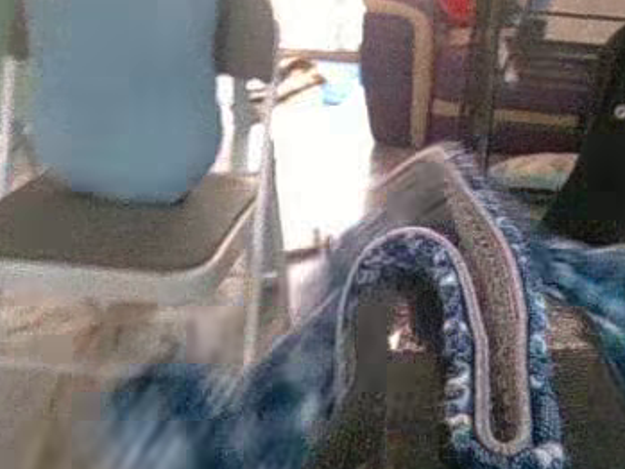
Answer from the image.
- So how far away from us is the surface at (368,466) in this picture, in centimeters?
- 6 centimeters
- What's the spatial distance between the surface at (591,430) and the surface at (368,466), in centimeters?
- 2 centimeters
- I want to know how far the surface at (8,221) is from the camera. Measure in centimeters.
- 104 centimeters
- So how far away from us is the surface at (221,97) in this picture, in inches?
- 44 inches
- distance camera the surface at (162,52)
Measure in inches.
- 42 inches
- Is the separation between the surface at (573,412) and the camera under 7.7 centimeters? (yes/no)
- yes
